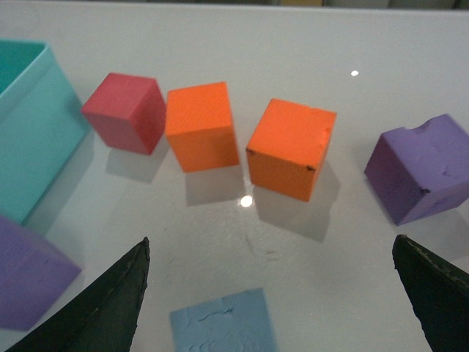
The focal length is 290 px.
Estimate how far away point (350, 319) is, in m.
0.23
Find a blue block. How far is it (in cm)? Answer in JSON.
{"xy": [223, 321], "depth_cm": 17.5}
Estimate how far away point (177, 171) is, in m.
0.32
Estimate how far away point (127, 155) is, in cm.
34.3
